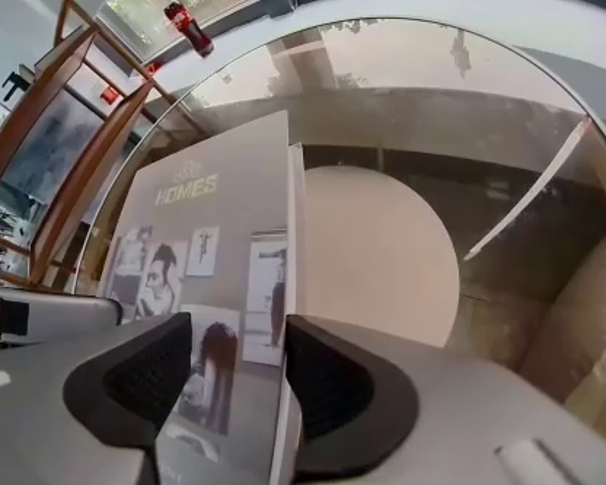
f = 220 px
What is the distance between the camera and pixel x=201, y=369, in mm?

~105 mm.

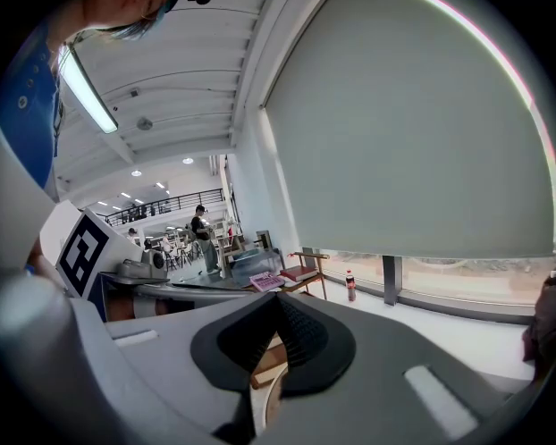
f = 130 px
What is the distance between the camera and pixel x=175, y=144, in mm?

~1886 mm.

